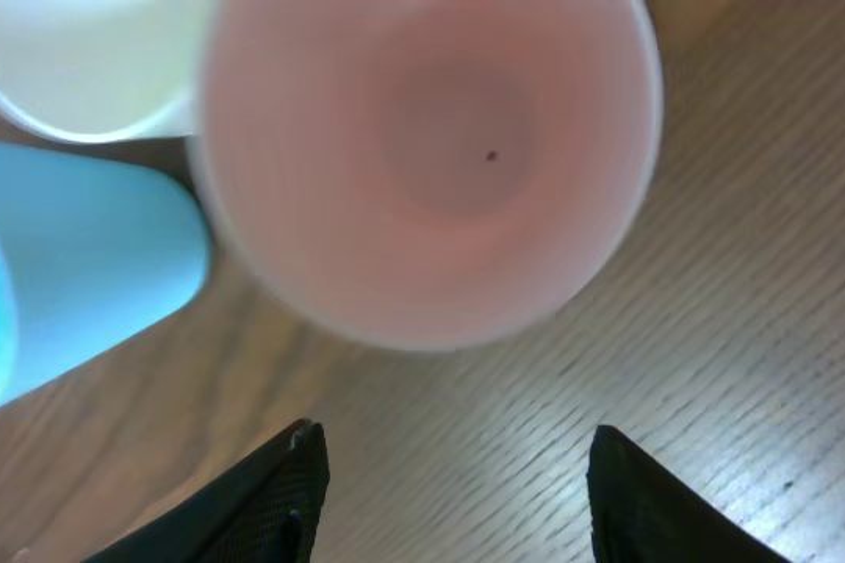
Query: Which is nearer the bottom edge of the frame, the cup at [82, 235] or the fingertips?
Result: The fingertips.
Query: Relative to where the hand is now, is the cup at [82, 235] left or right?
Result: Left.
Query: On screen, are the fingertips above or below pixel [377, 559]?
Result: Above.
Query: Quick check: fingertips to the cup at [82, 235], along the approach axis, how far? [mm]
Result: 55 mm.
